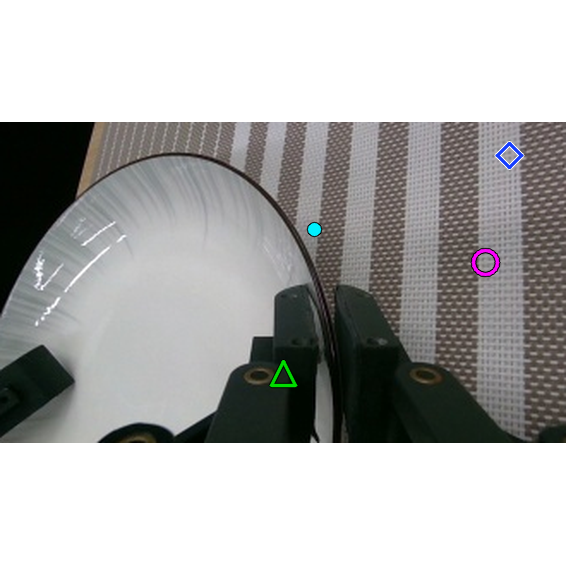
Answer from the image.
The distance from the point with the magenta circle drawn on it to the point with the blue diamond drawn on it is 0.033 m.
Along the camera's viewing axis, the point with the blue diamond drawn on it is 0.111 m out.
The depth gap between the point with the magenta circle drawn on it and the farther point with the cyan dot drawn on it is 0.040 m.
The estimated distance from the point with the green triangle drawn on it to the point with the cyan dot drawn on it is 0.089 m.
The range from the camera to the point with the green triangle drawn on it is 0.067 m.
